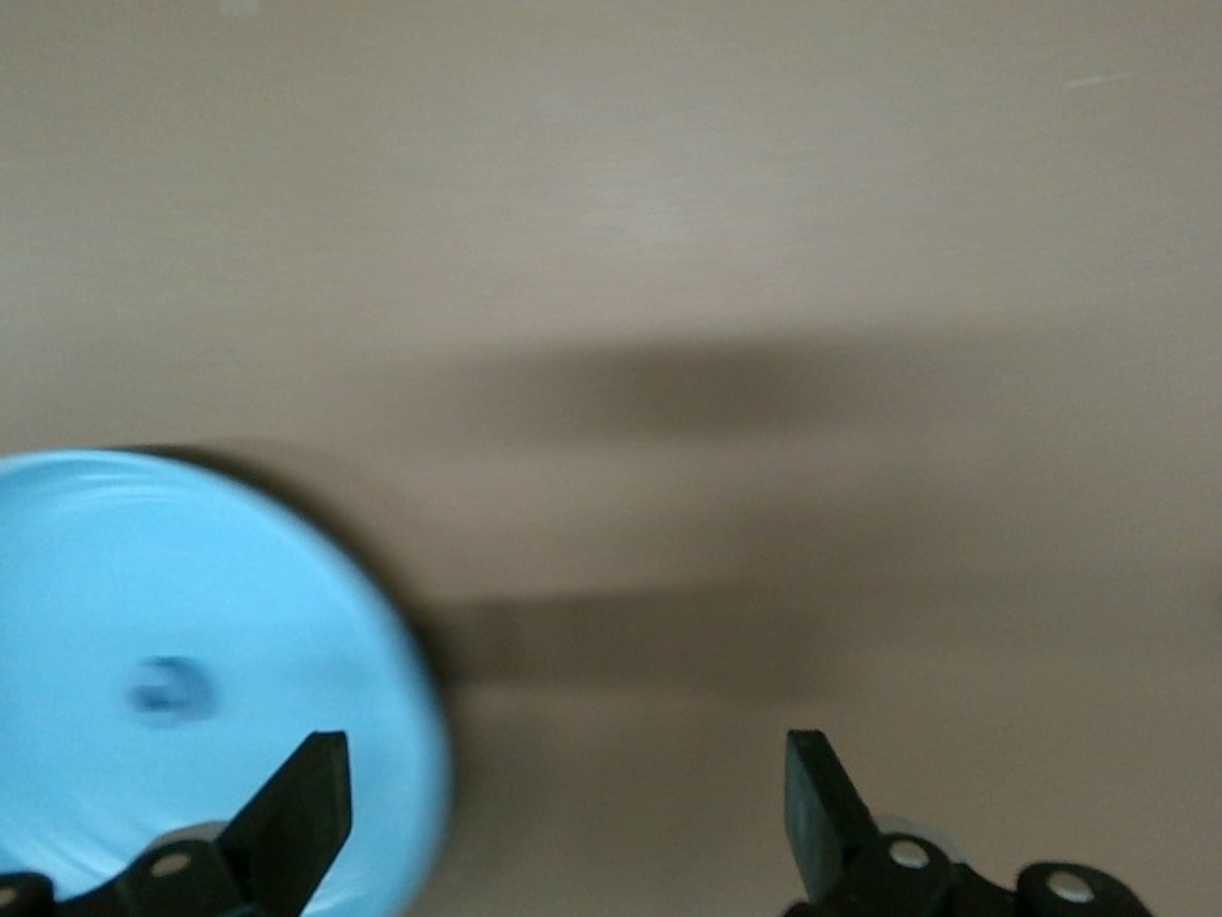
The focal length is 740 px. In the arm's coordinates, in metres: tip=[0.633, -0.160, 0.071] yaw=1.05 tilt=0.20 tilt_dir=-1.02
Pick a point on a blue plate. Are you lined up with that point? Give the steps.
Blue plate: pixel (155, 633)
Spot straight below the gripper: (608, 594)
Error right in the picture ≈ -0.156 m
Error up in the picture ≈ -0.016 m
Picture right, in the arm's axes = (cos(yaw), sin(yaw)) = (cos(1.05), sin(1.05)) = (0.498, 0.867)
Picture up, in the arm's axes = (-sin(yaw), cos(yaw)) = (-0.867, 0.498)
Move = error right · picture right + error up · picture up = -0.156 · (0.498, 0.867) + (-0.016) · (-0.867, 0.498) = (-0.064, -0.143) m
Goal = tip + move = (0.633, -0.160) + (-0.064, -0.143) = (0.569, -0.303) m
Length of the move = √((-0.064)² + (-0.143)²) = 0.157 m
Lined up (within 0.02 m)? 0.157 ≥ 0.02, so no
